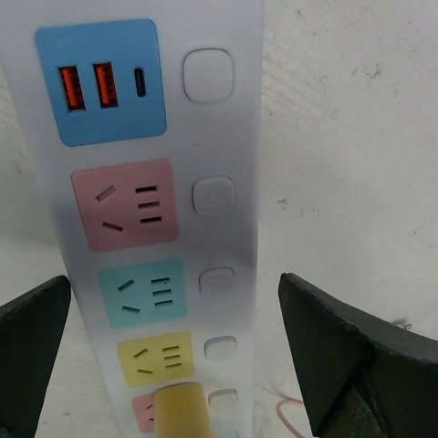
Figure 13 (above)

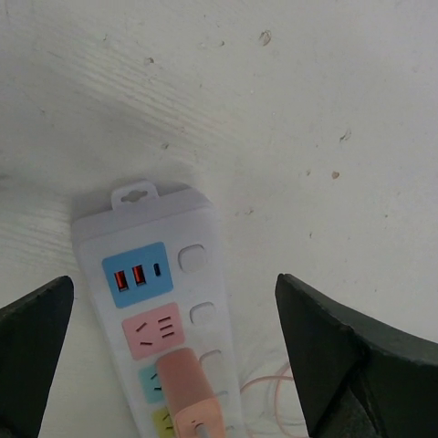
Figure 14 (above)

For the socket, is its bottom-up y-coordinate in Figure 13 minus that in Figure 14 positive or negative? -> positive
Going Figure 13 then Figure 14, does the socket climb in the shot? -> no
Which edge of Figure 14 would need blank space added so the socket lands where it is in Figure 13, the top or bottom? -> bottom
